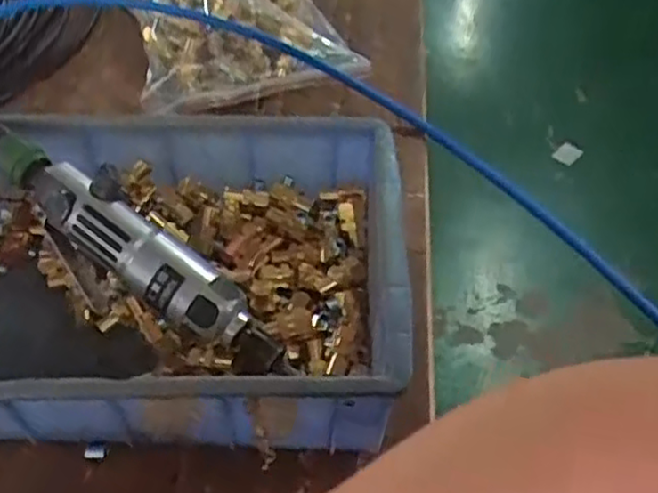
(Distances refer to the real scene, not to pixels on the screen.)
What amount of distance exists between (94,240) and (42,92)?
0.954 ft

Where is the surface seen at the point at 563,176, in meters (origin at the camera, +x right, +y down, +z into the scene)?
(0.586, -0.175, 1.826)

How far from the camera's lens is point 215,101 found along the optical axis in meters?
0.574

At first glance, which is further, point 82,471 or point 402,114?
point 402,114

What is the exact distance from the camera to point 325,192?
48.7 cm

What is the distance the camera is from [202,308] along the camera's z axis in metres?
0.389

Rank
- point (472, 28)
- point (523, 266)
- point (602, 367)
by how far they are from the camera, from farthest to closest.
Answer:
point (472, 28) → point (523, 266) → point (602, 367)

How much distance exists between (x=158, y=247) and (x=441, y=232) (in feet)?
3.568

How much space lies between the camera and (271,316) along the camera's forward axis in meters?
0.433

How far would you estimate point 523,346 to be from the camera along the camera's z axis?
134.3cm

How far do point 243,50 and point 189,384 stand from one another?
38.9 cm

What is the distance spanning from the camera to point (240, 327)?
15.59 inches

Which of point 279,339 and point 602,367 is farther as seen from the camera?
point 279,339

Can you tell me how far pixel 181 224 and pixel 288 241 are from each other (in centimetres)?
7.2

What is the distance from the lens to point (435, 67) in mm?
2374

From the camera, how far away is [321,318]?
0.424m

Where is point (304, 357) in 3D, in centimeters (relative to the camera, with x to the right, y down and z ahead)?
(-1.5, 6.4, 41.2)

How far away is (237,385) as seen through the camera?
333 mm

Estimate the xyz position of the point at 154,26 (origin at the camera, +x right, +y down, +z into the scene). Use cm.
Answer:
(-15.8, -20.0, 63.9)

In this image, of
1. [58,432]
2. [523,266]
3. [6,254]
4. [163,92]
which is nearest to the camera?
[58,432]

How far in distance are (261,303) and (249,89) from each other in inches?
9.30

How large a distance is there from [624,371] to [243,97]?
1.252ft
